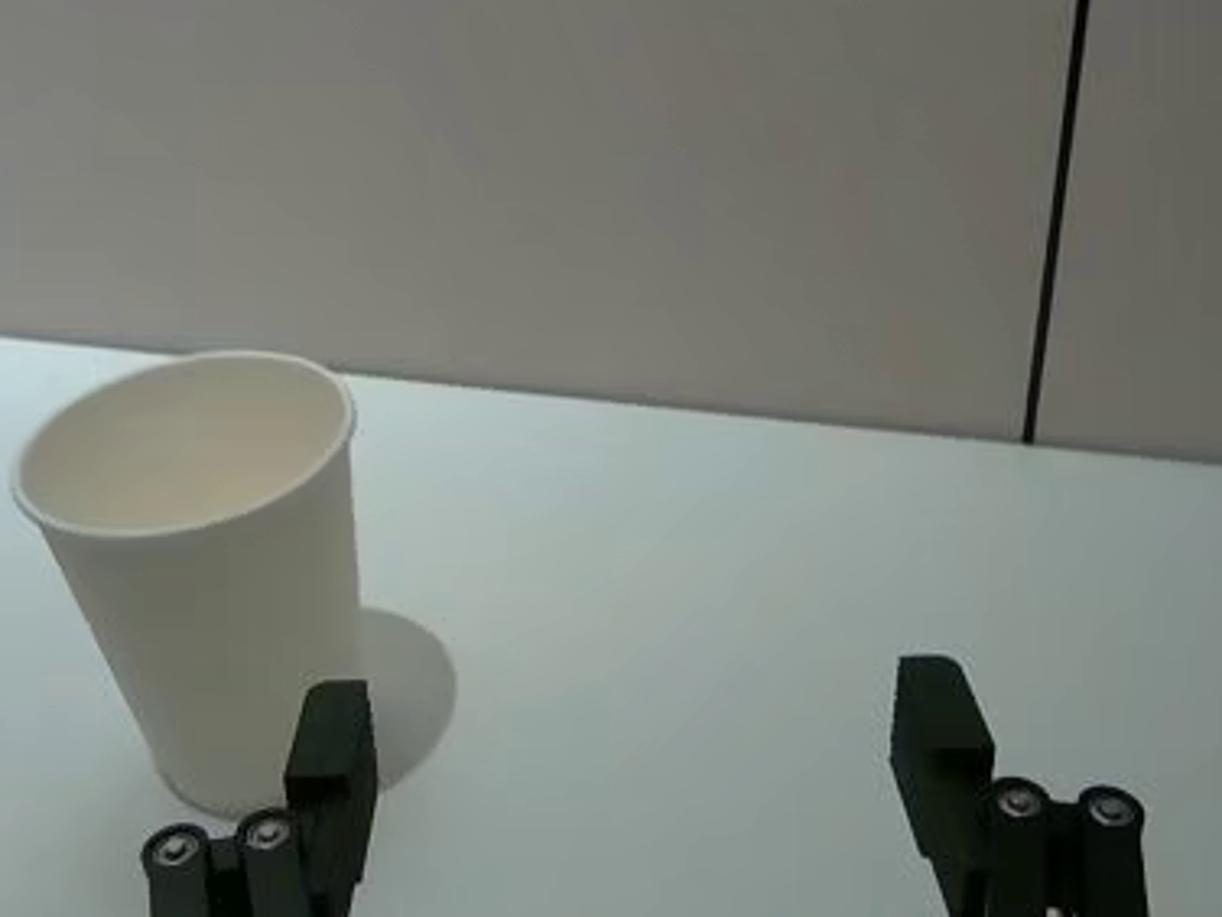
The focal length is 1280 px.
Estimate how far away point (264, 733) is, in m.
0.358
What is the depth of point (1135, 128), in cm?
43.9
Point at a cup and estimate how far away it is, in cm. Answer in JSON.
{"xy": [190, 492], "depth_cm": 38.4}
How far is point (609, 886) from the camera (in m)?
0.346
